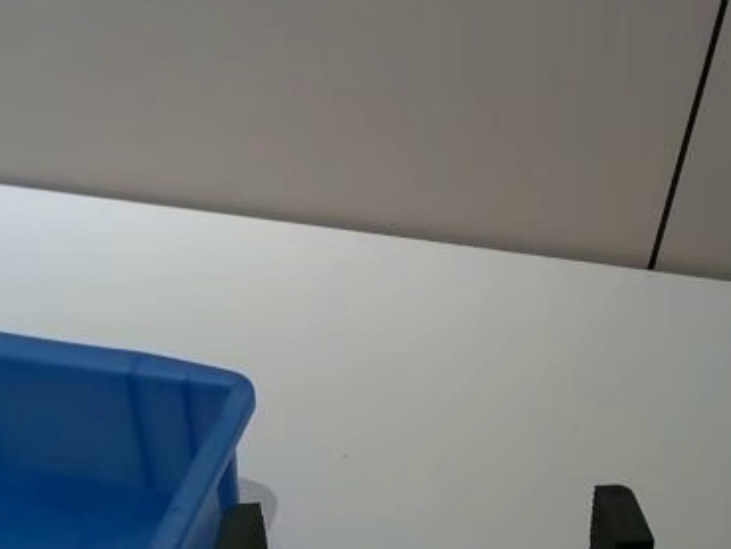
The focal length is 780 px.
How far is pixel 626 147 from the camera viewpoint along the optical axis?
48.8 centimetres

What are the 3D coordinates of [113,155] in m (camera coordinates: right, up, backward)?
(-0.177, 0.083, -0.567)

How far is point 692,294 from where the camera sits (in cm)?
49.4

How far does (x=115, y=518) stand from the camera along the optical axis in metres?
0.337

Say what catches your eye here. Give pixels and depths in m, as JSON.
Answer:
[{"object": "box", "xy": [16, 365], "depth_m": 0.325}]

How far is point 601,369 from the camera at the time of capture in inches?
17.10

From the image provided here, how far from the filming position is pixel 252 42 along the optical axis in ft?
1.645

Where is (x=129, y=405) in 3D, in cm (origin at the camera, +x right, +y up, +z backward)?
(-9.7, -5.5, -32.6)

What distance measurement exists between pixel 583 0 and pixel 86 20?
310 millimetres

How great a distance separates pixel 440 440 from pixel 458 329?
0.090 m

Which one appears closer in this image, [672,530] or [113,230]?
[672,530]

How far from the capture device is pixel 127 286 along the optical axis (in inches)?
19.08

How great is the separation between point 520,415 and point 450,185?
185 millimetres

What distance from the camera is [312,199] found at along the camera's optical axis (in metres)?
0.556

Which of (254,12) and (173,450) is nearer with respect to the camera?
(173,450)

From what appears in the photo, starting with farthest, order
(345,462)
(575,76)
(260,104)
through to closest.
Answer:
1. (260,104)
2. (575,76)
3. (345,462)

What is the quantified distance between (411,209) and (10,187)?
0.291m

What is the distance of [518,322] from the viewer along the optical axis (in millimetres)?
468
